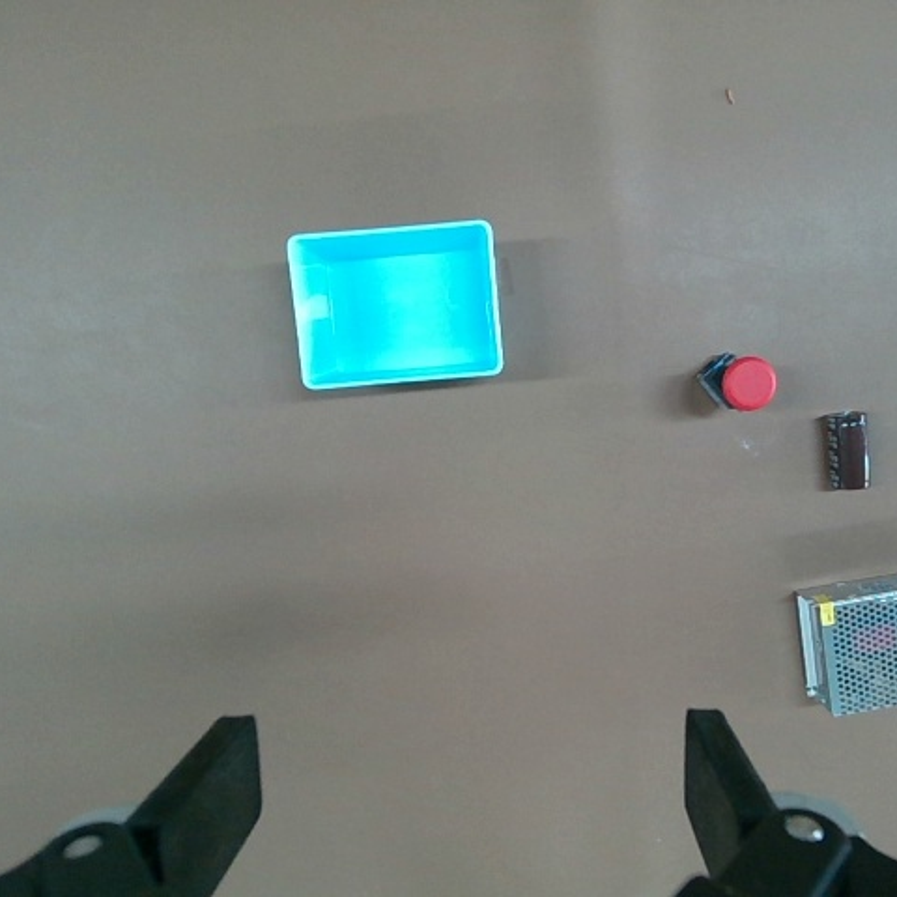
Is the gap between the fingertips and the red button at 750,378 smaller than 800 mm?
Yep
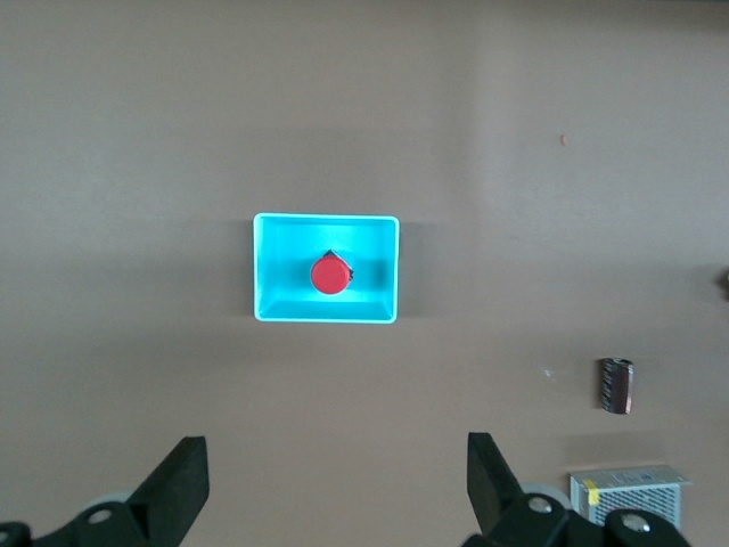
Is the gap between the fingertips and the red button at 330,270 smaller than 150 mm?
Nope
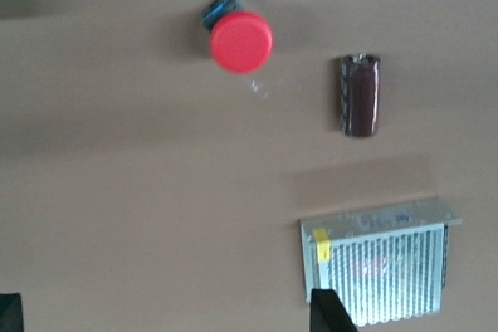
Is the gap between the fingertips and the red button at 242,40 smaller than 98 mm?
Nope
